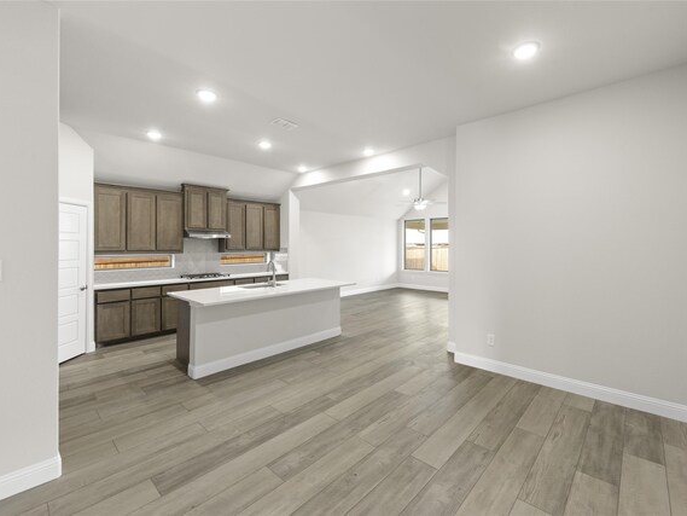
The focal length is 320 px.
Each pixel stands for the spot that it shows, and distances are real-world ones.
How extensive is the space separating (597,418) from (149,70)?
4.73 meters

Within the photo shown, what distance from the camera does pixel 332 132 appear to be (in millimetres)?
4115

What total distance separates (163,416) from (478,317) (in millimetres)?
3331

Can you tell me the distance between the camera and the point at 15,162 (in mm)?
1769

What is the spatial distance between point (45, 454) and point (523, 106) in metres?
4.80

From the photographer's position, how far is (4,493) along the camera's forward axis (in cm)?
173

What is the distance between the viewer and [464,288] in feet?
12.6

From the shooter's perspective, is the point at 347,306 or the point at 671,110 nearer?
the point at 671,110

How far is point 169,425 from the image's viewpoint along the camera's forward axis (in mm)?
2496

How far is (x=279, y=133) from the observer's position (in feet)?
13.7

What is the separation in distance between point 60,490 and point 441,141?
483 cm

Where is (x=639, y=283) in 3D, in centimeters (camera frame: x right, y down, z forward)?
(256, 22, 278)

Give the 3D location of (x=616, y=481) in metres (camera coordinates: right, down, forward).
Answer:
(1.66, 1.36, 1.95)

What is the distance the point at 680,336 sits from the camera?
8.59 feet

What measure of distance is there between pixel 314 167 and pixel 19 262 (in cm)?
478

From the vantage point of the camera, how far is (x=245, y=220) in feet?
21.3

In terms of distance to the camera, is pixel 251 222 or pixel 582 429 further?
pixel 251 222

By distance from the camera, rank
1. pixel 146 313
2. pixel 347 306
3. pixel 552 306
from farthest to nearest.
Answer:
pixel 347 306
pixel 146 313
pixel 552 306

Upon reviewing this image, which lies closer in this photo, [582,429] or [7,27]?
[7,27]

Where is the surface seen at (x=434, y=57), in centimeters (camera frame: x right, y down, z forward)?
(70, -156, 248)

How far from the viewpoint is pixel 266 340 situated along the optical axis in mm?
4053

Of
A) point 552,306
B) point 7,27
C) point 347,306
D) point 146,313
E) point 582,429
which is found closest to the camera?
point 7,27

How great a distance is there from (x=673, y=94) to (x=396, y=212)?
8.01 meters
